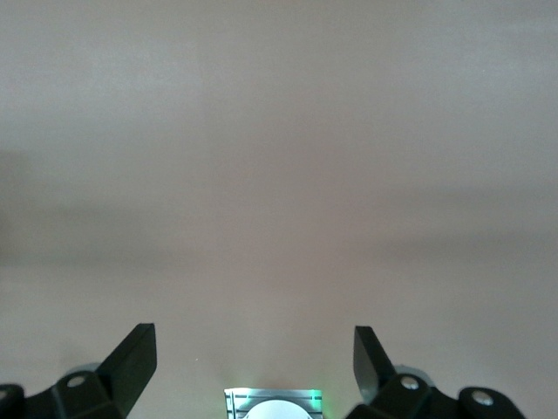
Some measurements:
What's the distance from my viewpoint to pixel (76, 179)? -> approx. 0.581 m
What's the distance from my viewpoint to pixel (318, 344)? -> approx. 0.640 m
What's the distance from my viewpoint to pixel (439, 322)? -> approx. 0.610 m
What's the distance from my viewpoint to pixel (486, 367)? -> approx. 0.629 m
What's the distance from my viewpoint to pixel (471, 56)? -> approx. 0.490 m
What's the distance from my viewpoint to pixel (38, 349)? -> approx. 0.686 m
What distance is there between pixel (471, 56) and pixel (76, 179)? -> approx. 0.663 m
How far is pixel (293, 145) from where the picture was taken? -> approx. 0.542 m
